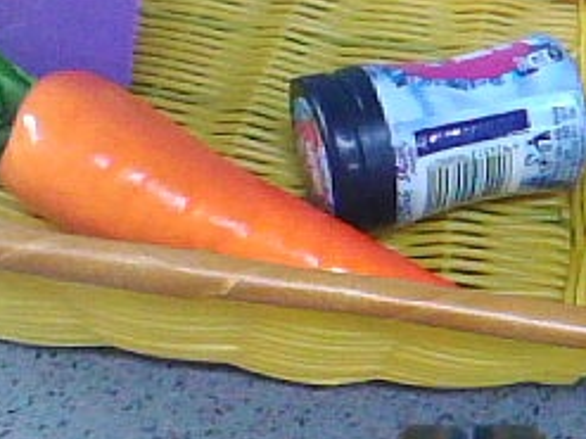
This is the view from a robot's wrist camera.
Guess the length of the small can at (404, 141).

83 mm

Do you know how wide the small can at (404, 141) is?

41 mm

